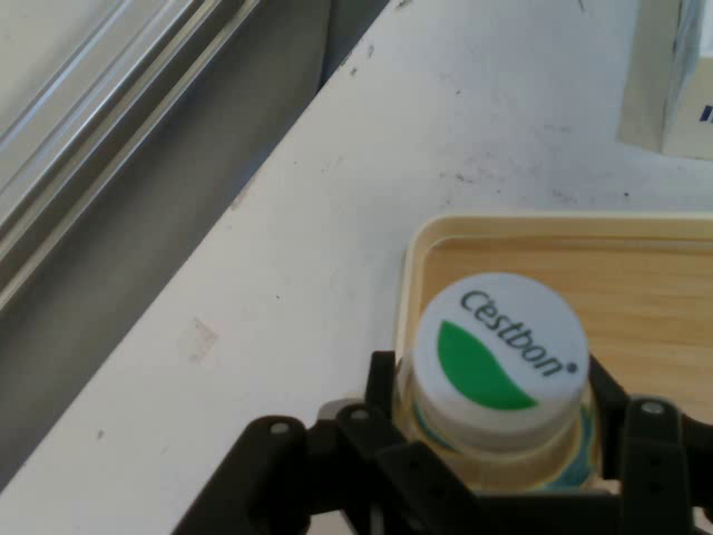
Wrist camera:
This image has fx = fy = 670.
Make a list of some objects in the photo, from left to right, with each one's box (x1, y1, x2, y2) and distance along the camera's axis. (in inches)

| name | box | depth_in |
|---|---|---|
| wooden tray | [397, 213, 713, 422] | 12.4 |
| white box | [661, 0, 713, 159] | 12.3 |

